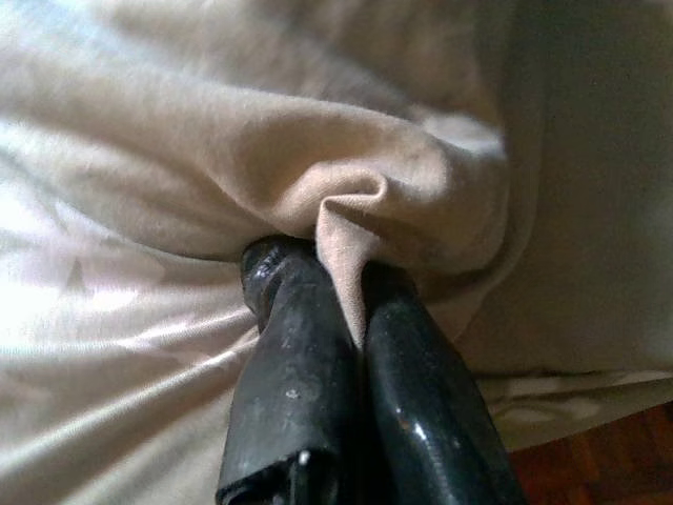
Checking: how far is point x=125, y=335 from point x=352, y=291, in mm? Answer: 69 mm
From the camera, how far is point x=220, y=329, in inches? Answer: 4.0 in
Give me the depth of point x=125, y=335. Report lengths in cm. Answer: 10.3 cm
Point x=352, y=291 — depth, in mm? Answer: 65 mm
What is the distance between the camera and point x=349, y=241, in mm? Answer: 67 mm
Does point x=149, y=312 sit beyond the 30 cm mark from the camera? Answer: No
